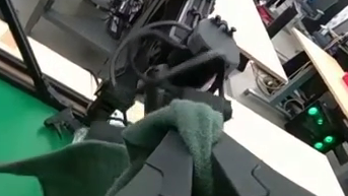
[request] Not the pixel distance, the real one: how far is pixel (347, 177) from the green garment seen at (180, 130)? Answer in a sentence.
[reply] Measured point to point, pixel (347, 177) and the green garment seen at (180, 130) are 3.18m apart.
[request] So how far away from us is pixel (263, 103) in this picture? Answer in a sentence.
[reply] The estimated depth of pixel (263, 103) from the camera is 3.70m.
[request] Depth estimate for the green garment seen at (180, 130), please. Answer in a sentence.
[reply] The green garment seen at (180, 130) appears at a camera distance of 0.10m.
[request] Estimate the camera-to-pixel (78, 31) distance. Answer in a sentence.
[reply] Pixel (78, 31) sits 2.33m from the camera.
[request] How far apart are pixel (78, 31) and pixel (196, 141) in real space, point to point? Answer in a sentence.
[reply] In the real scene, pixel (78, 31) and pixel (196, 141) are separated by 2.40m, point to point.
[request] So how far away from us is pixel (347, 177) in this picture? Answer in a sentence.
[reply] Pixel (347, 177) lies at roughly 2.85m from the camera.
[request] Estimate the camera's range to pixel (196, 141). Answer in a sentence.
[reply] Pixel (196, 141) is at a depth of 0.09m.
